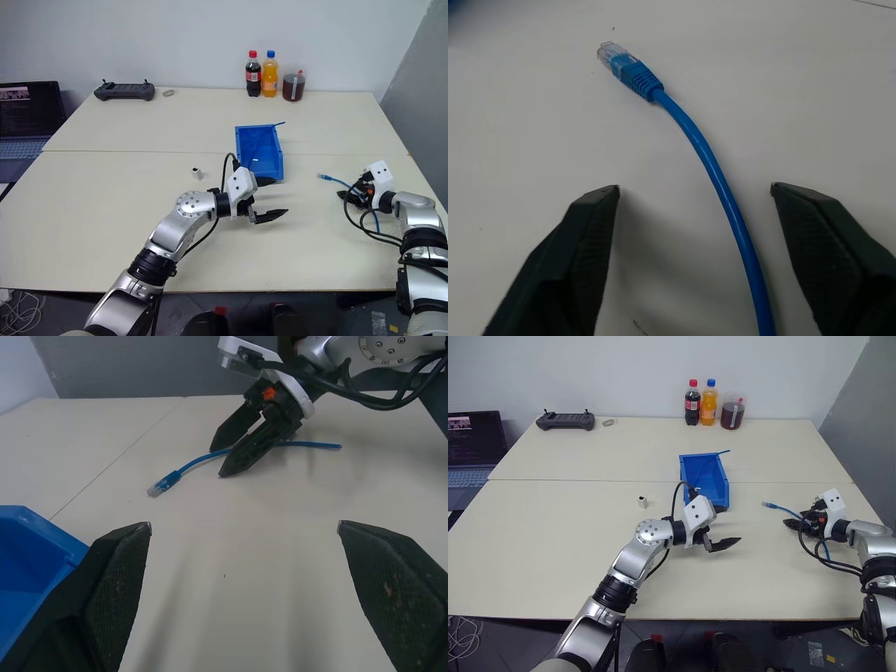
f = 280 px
Let me check the distance from the surface at (726, 312) to the surface at (752, 169). Reply in plain English.
Answer: Straight-line distance, the surface at (726, 312) to the surface at (752, 169): 2.0 inches.
Let me check the distance from the surface at (618, 87) to the surface at (580, 205). Reply in plain English.
Answer: Straight-line distance, the surface at (618, 87) to the surface at (580, 205): 2.9 inches.
Let me check the distance from the surface at (546, 244) to the surface at (662, 213). Reply in plain English.
Answer: Straight-line distance, the surface at (546, 244) to the surface at (662, 213): 1.8 inches.
please estimate depth for the surface at (618, 87)
Answer in a sentence.
Answer: As far as I can tell, the surface at (618, 87) is 5.2 inches from the camera.
At what distance from the camera does the surface at (692, 136) appear? Answer in a sentence.
Answer: The camera is separated from the surface at (692, 136) by 4.0 inches.
What's the camera depth reading for the surface at (726, 312)? Answer in a sentence.
Answer: The estimated depth of the surface at (726, 312) from the camera is 3.4 inches.
What is the depth value of the surface at (752, 169)? Answer in a sentence.
Answer: As far as I can tell, the surface at (752, 169) is 4.1 inches from the camera.
